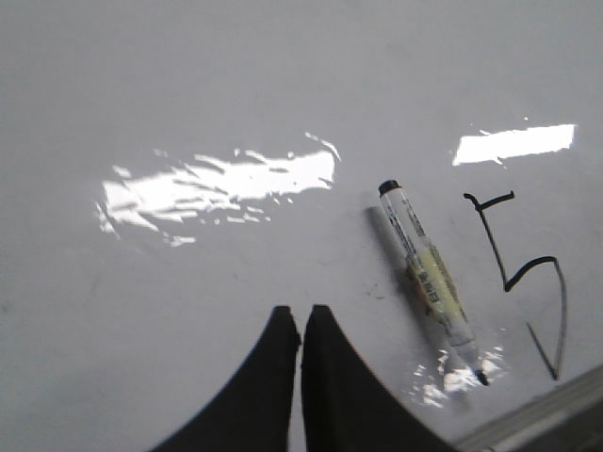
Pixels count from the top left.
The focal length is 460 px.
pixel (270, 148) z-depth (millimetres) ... 306
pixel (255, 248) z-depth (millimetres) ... 272
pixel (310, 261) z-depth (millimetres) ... 282
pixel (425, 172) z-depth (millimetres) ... 349
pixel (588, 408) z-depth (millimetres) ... 301
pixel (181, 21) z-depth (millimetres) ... 316
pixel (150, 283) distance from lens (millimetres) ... 243
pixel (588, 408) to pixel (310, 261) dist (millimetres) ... 204
